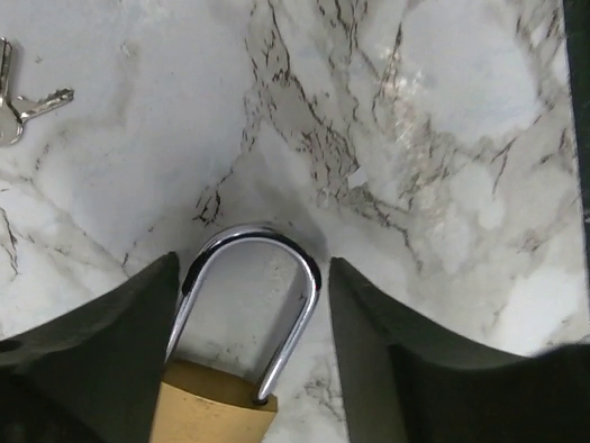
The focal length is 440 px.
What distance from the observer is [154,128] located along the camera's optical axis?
135mm

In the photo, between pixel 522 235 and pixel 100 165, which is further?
pixel 522 235

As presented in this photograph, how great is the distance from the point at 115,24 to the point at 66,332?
0.088 meters

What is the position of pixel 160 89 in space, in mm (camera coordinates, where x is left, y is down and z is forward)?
(41, -40, 131)

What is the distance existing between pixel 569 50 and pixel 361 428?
0.128 metres

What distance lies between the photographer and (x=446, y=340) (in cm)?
8.2

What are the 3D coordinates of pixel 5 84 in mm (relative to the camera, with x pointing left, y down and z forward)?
(86, -40, 124)

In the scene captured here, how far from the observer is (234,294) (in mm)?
162

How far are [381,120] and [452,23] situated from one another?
0.113 feet

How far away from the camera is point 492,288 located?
0.563ft

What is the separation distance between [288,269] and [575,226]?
10.6 cm

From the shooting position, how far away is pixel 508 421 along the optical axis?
0.045 meters

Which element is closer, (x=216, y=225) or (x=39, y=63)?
(x=39, y=63)

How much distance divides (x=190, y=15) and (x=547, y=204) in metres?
0.135

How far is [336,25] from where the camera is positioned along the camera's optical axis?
0.128 m

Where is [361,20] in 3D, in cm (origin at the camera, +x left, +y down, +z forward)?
(-1.9, -5.9, 12.9)

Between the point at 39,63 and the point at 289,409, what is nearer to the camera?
the point at 39,63

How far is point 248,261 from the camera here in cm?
15.7

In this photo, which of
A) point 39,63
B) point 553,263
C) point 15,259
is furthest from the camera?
point 553,263

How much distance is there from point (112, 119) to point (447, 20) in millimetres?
106

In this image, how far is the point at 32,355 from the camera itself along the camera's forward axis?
0.066 metres

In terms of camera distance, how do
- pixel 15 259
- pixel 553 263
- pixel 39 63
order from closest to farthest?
pixel 39 63
pixel 15 259
pixel 553 263

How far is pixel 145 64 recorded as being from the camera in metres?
0.127
